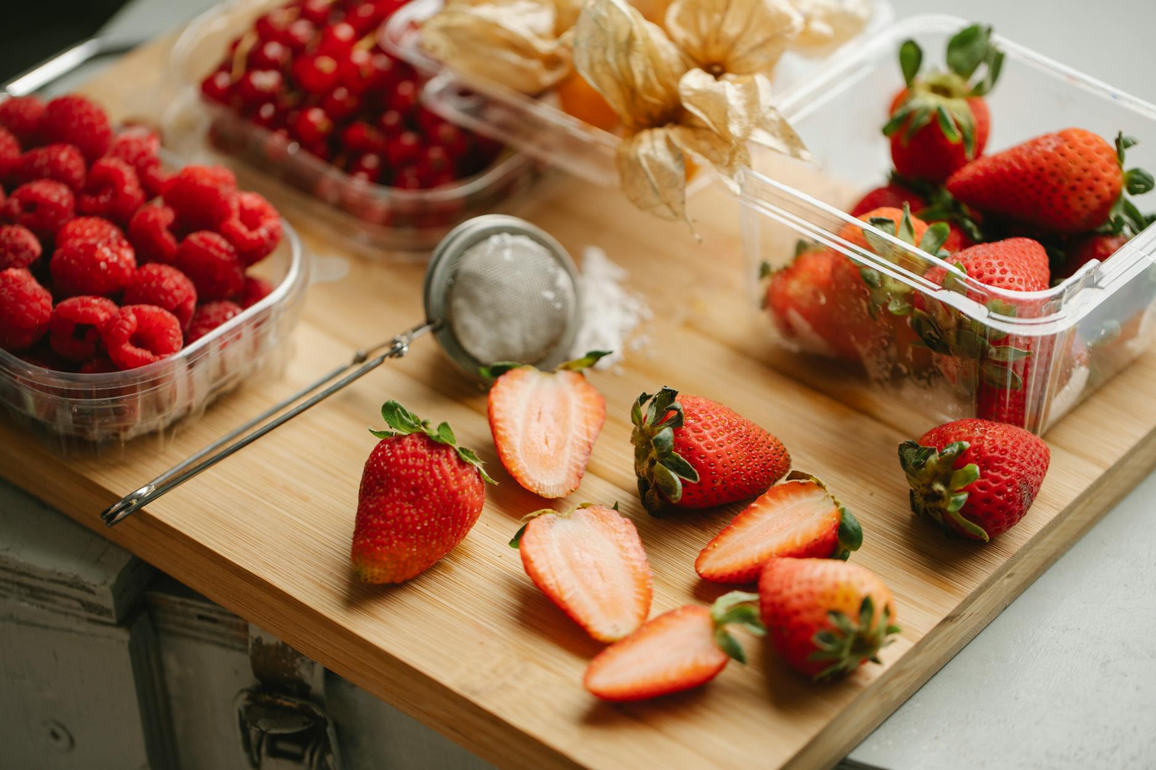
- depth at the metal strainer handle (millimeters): 487
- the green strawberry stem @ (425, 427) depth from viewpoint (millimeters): 448
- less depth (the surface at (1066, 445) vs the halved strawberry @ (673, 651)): halved strawberry @ (673, 651)
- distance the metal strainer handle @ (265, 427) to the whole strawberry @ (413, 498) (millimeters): 68
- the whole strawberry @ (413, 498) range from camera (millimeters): 440
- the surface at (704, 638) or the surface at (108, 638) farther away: surface at (108, 638)
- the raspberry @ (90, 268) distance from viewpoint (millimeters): 469
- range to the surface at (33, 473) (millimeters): 497
